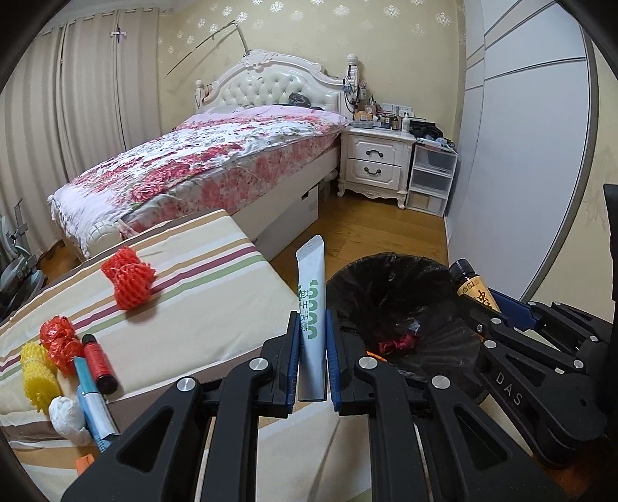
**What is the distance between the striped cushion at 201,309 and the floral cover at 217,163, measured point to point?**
63.7 cm

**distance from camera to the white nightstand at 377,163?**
156.0 cm

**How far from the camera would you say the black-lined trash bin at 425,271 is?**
36.9 cm

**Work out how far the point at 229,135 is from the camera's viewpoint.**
96.3 cm

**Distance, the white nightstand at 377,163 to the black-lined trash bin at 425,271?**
141.4 cm

